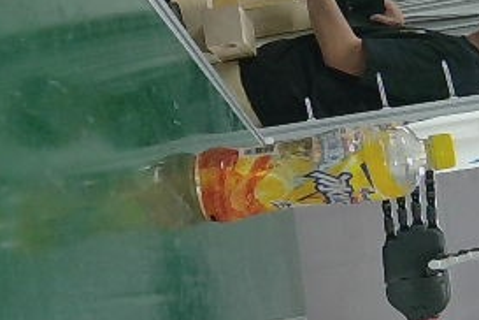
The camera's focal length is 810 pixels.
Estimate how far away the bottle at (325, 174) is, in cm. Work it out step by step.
Real size ≈ 6.0 cm
Opposite edges: (320, 134), (329, 202)
Size in pixels = √((329 - 320)² + (202 - 134)²) = 69 px
Depth = focal length · real size / size in pixels = 810 · 6.0 / 69 = 70.4 cm
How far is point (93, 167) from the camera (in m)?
0.41
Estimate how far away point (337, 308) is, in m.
1.72
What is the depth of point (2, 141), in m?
0.31
